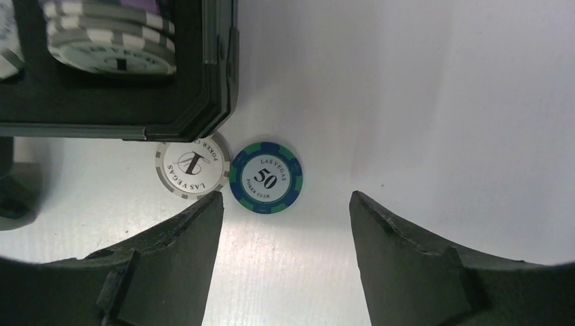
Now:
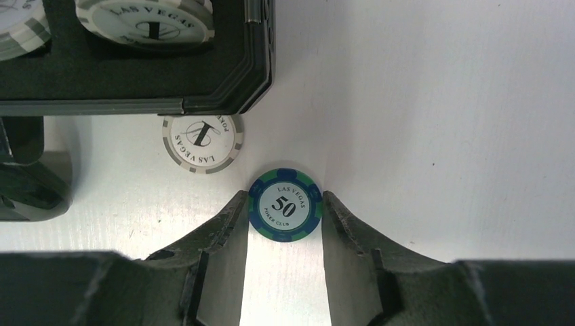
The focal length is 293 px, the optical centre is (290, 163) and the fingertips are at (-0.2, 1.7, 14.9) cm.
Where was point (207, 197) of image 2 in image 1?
[174, 210]
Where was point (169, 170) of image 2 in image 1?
[138, 185]
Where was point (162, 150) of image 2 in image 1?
[132, 165]
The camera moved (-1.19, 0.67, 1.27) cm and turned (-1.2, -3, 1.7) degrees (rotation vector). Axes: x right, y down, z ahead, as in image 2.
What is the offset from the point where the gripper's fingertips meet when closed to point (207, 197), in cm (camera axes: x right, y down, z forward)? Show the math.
Same point in image 1: (174, 210)
Lens distortion: small
With the camera's turn undone = (174, 210) rotated by (1.2, 3, -1.7) degrees = (193, 206)
Shift in x = 193 - 207 = -14 px
Pixels from centre = 193 - 290 = -97 px
Depth = (focal length * move right - pixels from centre * move ahead) / shift = (293 * (-1.19) - (-97) * 1.27) / (-14) = (-348.67 - (-123.19)) / (-14) = -225.48 / (-14) = 16.1 cm
Right of the camera = (x - centre x) * depth / focal length = (207 - 290) * 16.1 / 293 = -4.6 cm
Down from the camera = (y - centre y) * depth / focal length = (197 - 163) * 16.1 / 293 = 1.9 cm
From the fingertips = (right, down, depth) - fingertips = (-4.6, 1.9, 16.1) - (-0.2, 1.7, 14.9) = (-4.4, 0.2, 1.2) cm
Between the fingers? maybe
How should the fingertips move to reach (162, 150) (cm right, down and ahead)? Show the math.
Same point in image 1: (132, 165)
Lens distortion: small
With the camera's turn undone = (132, 165) rotated by (1.2, 3, -1.7) degrees = (151, 163)
Shift in y = 163 - 150 = 13 px
Pixels from centre = 163 - 163 = 0 px
Depth = (focal length * move down - pixels from centre * move ahead) / shift = (293 * 0.67 - 0 * 1.27) / 13 = (196.31 - 0) / 13 = 196.31 / 13 = 15.1 cm
Right of the camera = (x - centre x) * depth / focal length = (162 - 290) * 15.1 / 293 = -6.6 cm
Down from the camera = (y - centre y) * depth / focal length = (150 - 163) * 15.1 / 293 = -0.7 cm
From the fingertips = (right, down, depth) - fingertips = (-6.6, -0.7, 15.1) - (-0.2, 1.7, 14.9) = (-6.4, -2.4, 0.2) cm
Between the fingers? no
